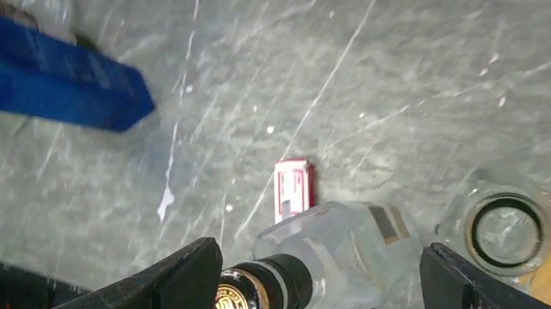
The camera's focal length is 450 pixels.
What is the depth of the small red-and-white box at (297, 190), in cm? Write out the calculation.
Physical size ≈ 3.9 cm
Edge pixels: (275, 190), (313, 190)
Apparent size = 313 - 275 = 38 px
Depth = focal length · physical size / apparent size = 450 · 3.9 / 38 = 46.2 cm
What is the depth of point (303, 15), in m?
0.46
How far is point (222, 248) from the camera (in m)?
0.48
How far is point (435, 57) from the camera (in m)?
0.42
